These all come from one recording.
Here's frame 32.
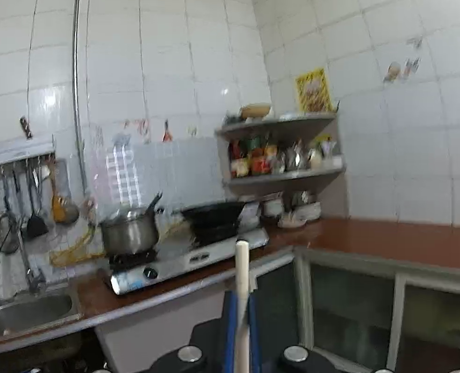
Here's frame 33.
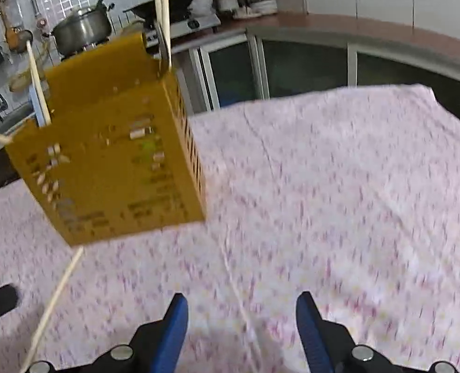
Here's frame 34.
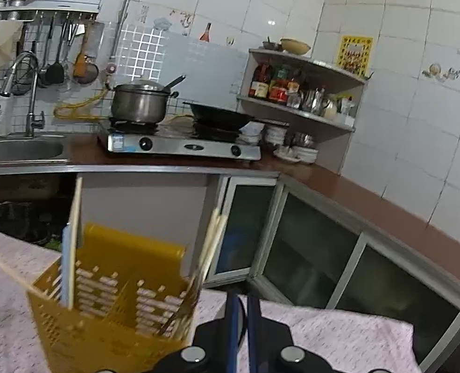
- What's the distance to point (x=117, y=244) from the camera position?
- 26 cm
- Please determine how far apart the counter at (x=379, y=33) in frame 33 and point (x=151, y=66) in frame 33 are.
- 98 cm
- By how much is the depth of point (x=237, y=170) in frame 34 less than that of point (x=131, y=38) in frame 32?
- 23 cm
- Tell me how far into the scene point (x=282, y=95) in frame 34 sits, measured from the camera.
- 164 cm
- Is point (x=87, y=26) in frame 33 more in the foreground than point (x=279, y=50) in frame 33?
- Yes
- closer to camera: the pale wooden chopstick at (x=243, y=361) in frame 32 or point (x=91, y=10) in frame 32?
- The pale wooden chopstick at (x=243, y=361) in frame 32
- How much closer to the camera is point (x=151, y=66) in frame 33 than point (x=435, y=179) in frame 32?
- 94 cm
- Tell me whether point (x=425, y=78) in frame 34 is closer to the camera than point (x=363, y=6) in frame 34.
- Yes
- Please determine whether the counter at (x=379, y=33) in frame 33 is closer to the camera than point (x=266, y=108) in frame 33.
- No
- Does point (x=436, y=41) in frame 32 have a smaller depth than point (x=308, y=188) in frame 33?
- No
